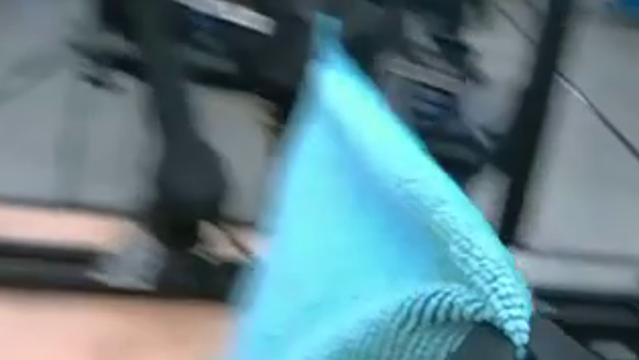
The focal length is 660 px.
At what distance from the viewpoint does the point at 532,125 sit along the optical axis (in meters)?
0.670

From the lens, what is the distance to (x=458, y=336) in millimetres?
104

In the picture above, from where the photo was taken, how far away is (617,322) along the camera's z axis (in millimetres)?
766

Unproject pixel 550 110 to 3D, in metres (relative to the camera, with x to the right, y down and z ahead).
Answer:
(0.241, -0.074, 0.665)

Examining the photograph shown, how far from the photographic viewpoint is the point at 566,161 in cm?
347.3

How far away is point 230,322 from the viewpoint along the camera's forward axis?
29.68 inches

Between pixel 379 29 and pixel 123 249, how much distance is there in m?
0.529

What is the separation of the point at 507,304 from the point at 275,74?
324 millimetres

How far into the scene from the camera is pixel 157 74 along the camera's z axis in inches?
28.56

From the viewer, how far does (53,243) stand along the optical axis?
2.754 feet

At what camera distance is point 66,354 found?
2.264 ft

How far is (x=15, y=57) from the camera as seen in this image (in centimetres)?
422.2

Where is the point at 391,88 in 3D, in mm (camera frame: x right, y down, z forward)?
(49, -59, 435)

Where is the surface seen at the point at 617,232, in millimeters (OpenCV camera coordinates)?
(1337, 231, 2766)

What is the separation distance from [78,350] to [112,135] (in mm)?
2744
